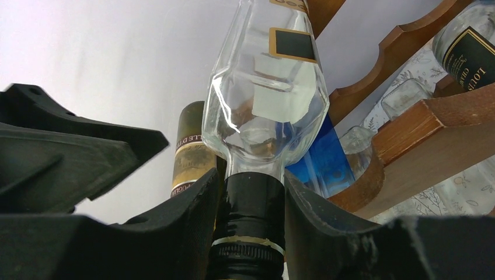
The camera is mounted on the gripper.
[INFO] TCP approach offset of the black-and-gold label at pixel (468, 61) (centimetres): 14.5
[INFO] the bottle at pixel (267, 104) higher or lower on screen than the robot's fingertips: higher
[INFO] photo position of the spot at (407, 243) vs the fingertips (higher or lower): lower
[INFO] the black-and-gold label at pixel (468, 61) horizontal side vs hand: right
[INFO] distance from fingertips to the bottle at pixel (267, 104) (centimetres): 4.6
